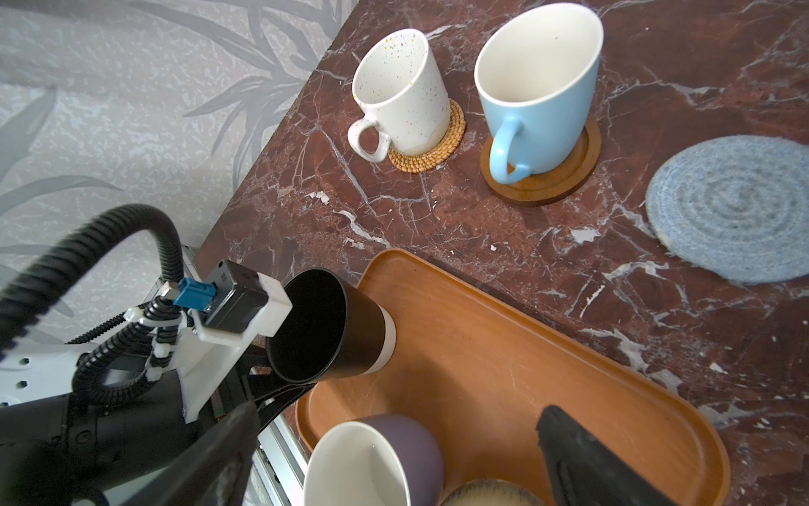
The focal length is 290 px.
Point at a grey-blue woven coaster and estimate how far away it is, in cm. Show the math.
Position in the image: (729, 192)
Edge pixels: (727, 136), (727, 278)
Apparent size = 278 − 136 = 142 px
Real size ≈ 10.7 cm
Depth = focal length × real size ÷ apparent size = 290 × 10.7 ÷ 142 = 21.9 cm
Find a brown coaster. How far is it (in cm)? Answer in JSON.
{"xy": [543, 188], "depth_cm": 27.5}
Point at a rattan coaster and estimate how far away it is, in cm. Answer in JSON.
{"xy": [408, 164], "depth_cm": 36.9}
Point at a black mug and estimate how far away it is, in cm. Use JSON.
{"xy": [349, 338], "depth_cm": 22.6}
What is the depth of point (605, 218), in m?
0.251
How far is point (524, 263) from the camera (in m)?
0.272
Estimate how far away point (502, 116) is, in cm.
21.3
